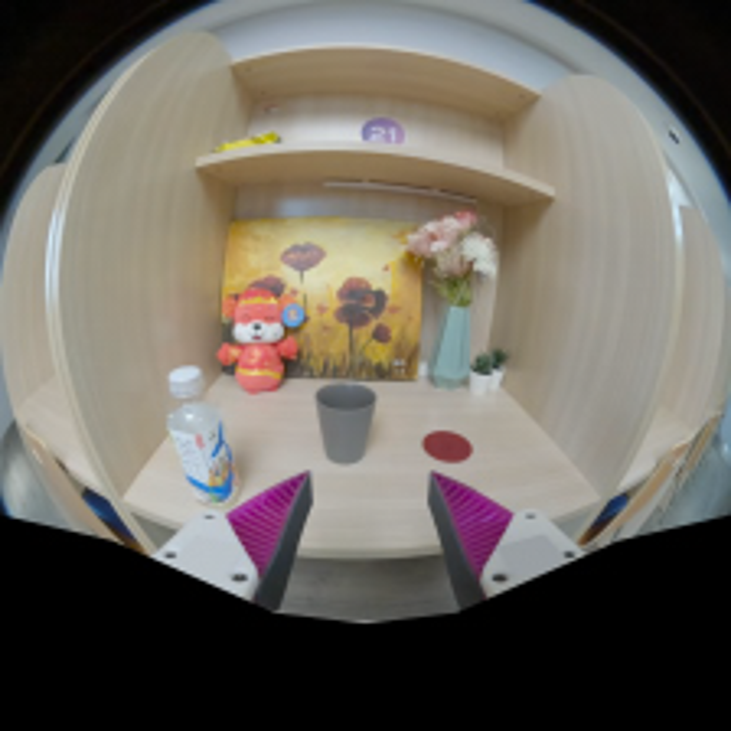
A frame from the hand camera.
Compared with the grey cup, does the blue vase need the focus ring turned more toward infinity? Yes.
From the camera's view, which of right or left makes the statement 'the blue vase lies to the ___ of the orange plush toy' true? Right.
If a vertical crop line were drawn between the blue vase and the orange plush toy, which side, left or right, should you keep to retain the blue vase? Right.
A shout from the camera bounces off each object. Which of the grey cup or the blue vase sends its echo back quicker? The grey cup.
